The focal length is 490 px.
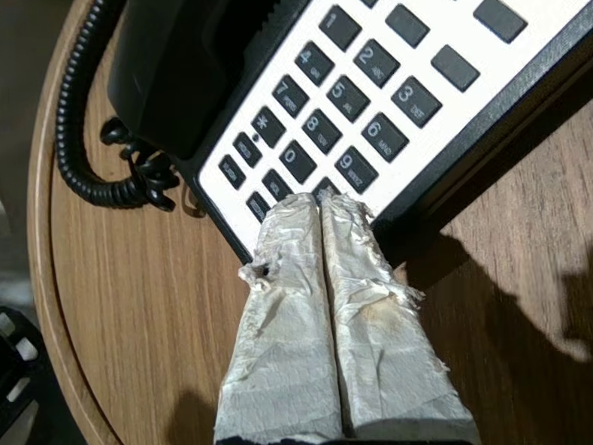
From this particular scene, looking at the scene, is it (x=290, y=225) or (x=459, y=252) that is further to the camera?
(x=459, y=252)

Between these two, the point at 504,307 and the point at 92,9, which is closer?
the point at 504,307

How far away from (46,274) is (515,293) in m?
0.297

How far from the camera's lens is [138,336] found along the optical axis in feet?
0.929

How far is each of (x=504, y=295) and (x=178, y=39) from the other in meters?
0.154

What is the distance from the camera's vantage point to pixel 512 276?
0.596 feet

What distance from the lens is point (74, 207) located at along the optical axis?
0.323 meters

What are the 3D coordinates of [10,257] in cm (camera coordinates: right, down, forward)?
(-35.6, 4.4, 57.9)

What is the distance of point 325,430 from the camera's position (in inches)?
2.65

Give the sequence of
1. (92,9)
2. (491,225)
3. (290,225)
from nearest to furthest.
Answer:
(290,225), (491,225), (92,9)

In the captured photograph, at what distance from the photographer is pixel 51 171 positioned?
0.338 meters

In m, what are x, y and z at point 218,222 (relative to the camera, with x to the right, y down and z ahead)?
(-0.036, 0.000, 0.214)

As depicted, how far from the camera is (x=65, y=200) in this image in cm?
32.8

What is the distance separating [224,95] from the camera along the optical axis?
20.2 cm

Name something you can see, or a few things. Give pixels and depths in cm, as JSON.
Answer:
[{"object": "black phone handset", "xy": [198, 48], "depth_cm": 18.3}, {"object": "grey keys", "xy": [348, 94], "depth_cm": 17.1}]

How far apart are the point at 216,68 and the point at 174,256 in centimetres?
11.9

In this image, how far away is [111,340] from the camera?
294 mm
